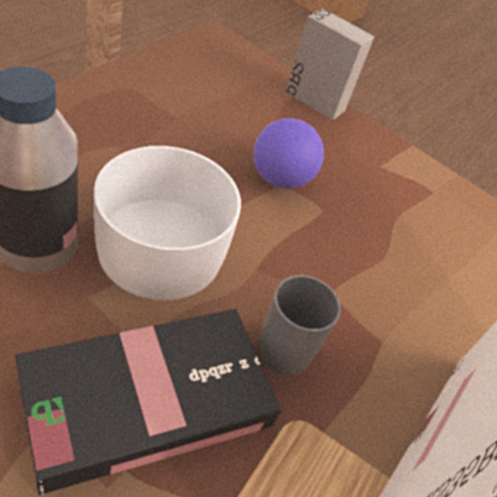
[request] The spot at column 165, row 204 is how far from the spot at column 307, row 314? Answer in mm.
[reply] 129 mm.
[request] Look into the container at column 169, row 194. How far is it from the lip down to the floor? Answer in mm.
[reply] 46 mm.
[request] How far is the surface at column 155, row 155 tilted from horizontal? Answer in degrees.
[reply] 89°.
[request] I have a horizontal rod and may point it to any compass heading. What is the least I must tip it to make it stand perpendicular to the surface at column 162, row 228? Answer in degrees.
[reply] 90°.
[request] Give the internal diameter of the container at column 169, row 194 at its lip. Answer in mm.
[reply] 84 mm.
